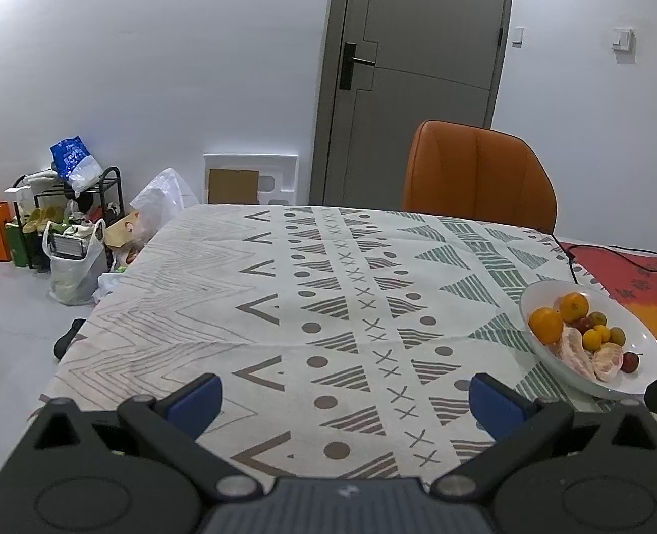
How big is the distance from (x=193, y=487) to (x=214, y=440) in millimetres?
207

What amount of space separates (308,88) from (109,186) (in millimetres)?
1069

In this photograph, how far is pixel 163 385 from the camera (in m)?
0.274

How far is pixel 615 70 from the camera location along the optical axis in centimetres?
84.8

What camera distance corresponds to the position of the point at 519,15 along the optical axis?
134.4 centimetres

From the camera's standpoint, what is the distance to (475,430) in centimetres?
26.1

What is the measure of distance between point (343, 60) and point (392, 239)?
135.7 centimetres

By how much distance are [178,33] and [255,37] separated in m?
0.371

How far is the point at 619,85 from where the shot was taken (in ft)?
2.770

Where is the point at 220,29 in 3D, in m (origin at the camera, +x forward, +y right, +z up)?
(1.412, -0.503, 1.086)

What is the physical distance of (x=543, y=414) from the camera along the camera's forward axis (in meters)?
0.078

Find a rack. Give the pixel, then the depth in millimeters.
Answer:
(103,189), 1530 millimeters

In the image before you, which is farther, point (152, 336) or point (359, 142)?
point (359, 142)

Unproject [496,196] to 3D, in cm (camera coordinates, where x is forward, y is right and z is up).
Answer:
(92.9, 45.1, 19.5)

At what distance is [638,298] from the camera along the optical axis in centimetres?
49.7

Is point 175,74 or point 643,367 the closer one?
point 643,367

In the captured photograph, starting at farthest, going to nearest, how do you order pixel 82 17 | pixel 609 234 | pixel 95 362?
pixel 82 17 > pixel 609 234 > pixel 95 362

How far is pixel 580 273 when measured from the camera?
1.684 feet
